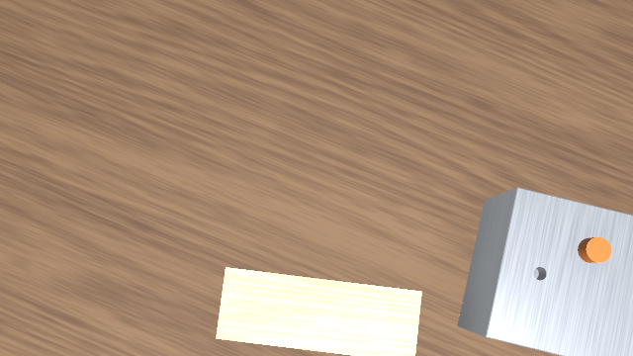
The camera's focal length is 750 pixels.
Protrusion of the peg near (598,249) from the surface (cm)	1.2
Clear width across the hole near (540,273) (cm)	0.7
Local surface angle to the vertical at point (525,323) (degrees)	90
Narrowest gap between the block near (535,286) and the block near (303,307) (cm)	3.2
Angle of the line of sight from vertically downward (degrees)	7
